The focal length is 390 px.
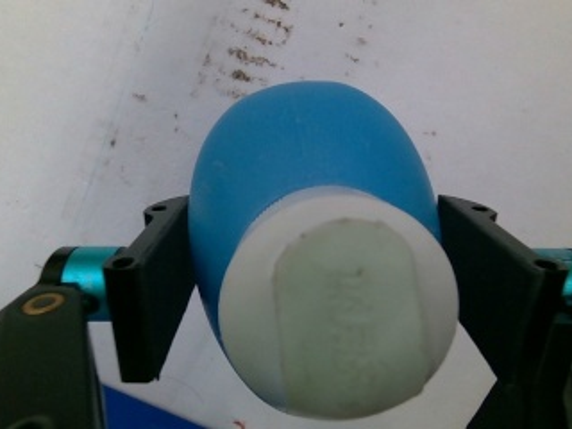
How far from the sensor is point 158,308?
0.08 metres

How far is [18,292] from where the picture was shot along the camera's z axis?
248mm

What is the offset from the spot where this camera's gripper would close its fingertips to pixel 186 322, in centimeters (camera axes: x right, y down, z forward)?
(-7.3, 6.4, 14.1)

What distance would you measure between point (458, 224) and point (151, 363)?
7.7 cm

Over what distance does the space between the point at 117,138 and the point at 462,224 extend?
20.5 centimetres

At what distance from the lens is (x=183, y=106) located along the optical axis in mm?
229

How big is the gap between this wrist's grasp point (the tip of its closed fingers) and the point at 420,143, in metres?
0.15

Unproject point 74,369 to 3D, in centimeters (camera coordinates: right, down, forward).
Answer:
(-2.9, 2.1, 5.3)

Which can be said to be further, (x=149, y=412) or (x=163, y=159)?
(x=149, y=412)

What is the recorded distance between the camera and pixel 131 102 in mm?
228

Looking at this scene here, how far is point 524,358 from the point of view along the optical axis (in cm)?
7.5

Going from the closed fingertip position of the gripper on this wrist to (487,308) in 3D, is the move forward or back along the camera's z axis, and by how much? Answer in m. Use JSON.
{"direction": "back", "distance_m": 0.029}

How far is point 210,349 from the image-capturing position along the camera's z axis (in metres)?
0.26

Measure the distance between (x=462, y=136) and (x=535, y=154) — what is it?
48 mm

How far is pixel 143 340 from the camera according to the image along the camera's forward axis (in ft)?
0.24

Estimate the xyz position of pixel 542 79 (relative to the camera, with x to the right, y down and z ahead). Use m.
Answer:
(0.153, -0.081, 0.232)

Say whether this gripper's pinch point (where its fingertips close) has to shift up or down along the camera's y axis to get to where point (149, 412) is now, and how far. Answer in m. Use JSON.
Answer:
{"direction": "down", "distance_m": 0.125}

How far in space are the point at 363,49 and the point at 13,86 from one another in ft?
0.68

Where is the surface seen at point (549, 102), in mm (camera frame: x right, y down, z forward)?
(159, -67, 234)

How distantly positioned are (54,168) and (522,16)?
29.2cm

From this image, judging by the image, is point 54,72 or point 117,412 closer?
point 54,72

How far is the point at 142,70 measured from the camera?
0.738 ft

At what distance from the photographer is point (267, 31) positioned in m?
0.22

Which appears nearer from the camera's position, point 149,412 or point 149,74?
point 149,74

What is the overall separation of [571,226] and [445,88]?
0.398 ft
